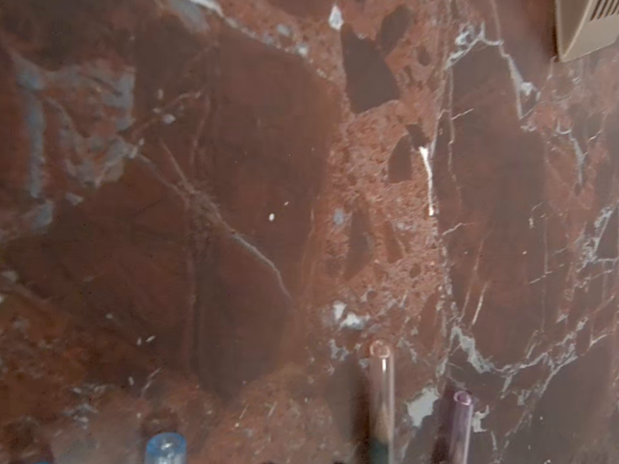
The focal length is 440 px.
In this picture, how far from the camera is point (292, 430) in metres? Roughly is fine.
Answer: 0.15
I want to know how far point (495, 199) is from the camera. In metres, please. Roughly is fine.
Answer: 0.21
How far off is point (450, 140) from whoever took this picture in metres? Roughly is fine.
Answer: 0.19
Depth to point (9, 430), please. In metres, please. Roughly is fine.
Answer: 0.09
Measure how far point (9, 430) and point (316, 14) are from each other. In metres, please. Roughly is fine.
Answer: 0.13
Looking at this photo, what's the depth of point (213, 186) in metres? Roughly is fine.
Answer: 0.12
